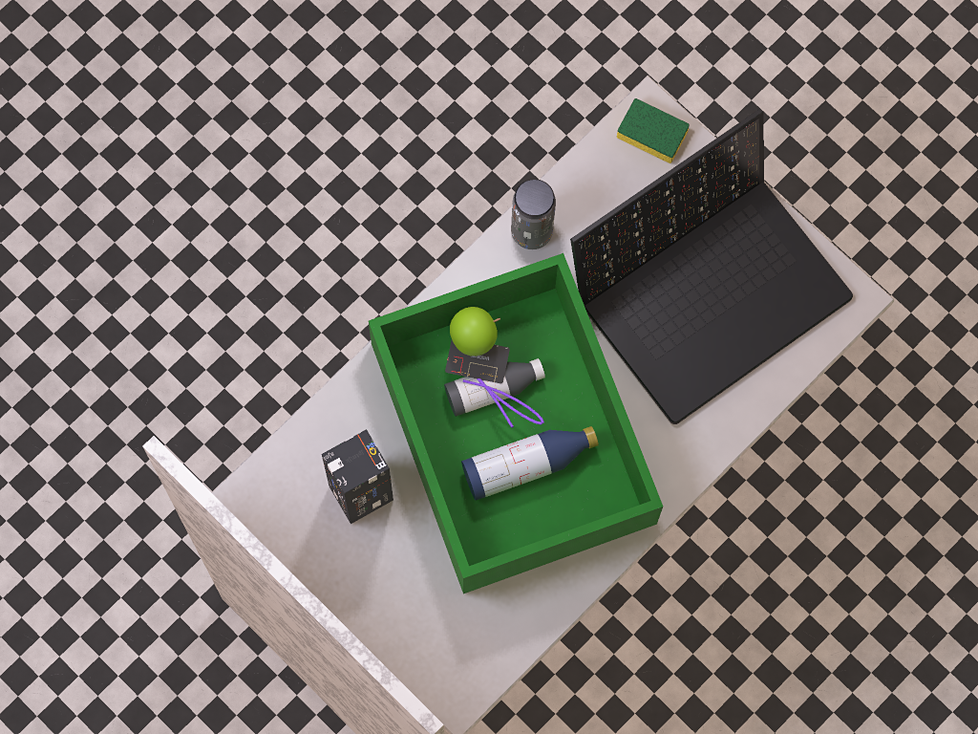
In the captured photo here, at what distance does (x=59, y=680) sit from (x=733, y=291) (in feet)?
4.524

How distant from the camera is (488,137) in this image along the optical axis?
4.490 metres

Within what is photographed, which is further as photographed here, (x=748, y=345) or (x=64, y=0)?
(x=64, y=0)

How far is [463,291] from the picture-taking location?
11.702 feet

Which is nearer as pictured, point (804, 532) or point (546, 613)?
point (546, 613)

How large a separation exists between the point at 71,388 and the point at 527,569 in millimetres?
1147

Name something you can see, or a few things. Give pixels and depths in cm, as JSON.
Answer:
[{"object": "card", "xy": [478, 364], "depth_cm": 359.9}, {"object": "bottle", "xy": [480, 397], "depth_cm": 359.9}]

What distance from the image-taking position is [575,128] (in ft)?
14.751

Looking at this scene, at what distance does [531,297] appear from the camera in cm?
368.8

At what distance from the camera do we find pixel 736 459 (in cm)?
362.9

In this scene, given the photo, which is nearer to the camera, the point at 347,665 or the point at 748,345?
the point at 347,665

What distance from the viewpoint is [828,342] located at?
12.062 ft

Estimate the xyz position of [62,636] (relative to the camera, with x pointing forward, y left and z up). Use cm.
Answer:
(423.5, 73.1, -46.2)

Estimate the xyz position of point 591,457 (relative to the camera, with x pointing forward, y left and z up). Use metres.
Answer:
(3.622, -0.151, -0.132)

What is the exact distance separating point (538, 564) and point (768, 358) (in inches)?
18.29

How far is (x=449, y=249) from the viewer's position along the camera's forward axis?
14.537ft

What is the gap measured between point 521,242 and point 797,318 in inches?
16.72

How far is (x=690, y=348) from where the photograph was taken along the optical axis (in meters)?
3.660
